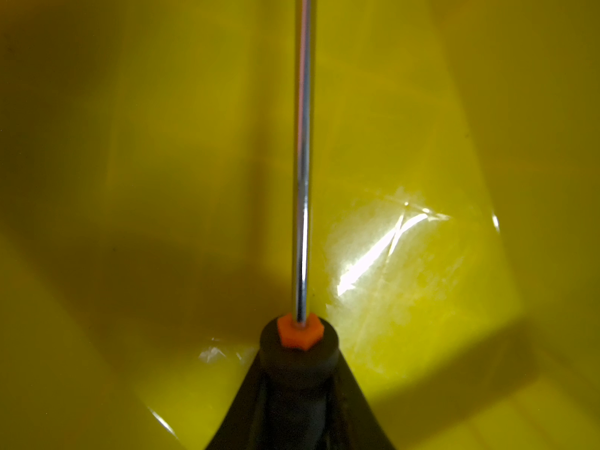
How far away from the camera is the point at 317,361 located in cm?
7.2

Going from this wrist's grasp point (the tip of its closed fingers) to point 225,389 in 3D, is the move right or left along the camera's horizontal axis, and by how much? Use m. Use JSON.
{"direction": "left", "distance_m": 0.030}

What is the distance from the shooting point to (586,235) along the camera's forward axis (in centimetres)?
6.7

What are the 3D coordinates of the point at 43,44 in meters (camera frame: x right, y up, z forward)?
(-0.076, 0.050, 0.073)

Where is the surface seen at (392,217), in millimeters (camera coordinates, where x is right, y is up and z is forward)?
(35, 3, 95)

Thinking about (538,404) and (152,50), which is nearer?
(152,50)

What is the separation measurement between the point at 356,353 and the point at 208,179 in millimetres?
90

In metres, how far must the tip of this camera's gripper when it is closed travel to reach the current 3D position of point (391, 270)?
0.050

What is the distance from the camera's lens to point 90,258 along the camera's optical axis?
0.296 feet

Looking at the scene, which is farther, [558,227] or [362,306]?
[362,306]

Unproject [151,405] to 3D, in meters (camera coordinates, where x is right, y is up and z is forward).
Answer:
(-0.063, -0.071, 0.108)

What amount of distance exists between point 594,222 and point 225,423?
0.103m

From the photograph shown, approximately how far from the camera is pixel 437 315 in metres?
0.109

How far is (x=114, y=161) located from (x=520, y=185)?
129 mm

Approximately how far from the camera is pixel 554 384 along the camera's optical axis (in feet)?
0.363

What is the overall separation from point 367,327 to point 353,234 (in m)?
0.040

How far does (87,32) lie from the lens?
73mm

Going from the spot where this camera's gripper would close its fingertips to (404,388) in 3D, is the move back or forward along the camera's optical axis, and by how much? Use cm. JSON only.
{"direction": "forward", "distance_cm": 2.3}

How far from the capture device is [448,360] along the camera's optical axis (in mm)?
116

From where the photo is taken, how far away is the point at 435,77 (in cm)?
8.1

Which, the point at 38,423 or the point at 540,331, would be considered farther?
the point at 540,331

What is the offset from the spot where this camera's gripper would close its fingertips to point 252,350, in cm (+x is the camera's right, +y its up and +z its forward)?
(-1.8, 0.0, 1.2)

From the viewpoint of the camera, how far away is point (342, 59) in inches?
3.13

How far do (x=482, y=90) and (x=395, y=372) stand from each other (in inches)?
4.26

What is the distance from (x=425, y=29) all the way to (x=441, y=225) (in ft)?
0.203
